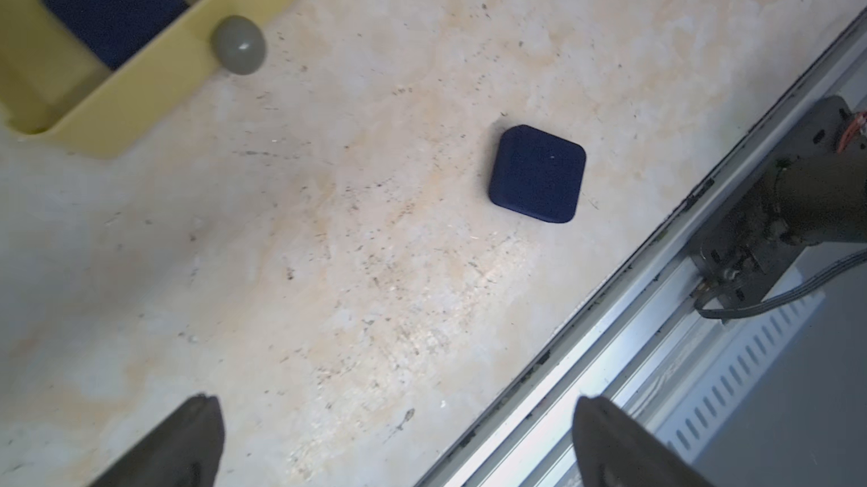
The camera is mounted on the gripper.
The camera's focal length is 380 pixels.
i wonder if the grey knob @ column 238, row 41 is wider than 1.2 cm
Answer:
yep
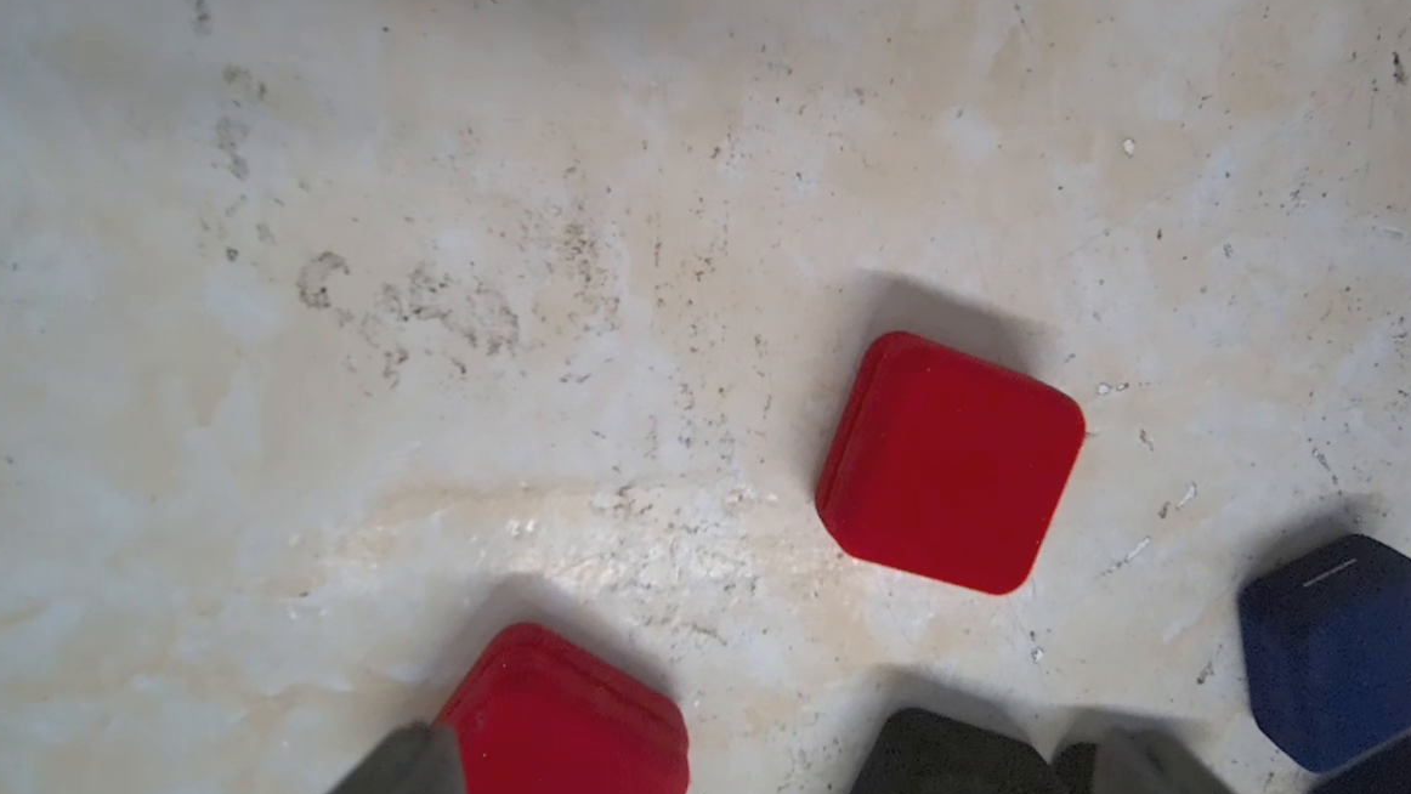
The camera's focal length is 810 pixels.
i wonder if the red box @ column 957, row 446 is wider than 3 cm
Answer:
yep
